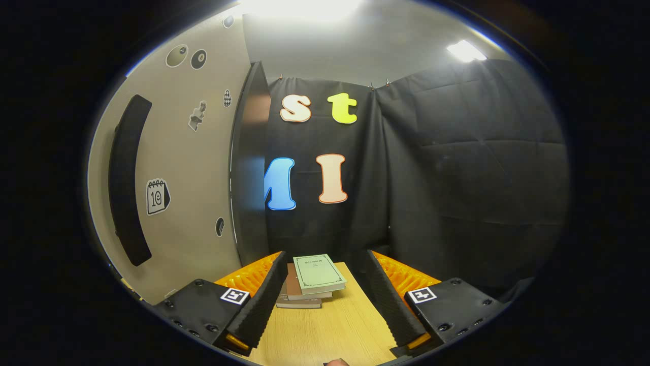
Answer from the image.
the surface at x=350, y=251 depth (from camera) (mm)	838
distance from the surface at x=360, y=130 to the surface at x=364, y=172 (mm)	273
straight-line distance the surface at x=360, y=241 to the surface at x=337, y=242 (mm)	124
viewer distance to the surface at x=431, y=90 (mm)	539
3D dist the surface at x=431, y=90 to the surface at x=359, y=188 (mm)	721
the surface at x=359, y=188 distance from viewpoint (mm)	830
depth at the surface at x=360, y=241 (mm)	810
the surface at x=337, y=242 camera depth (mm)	829
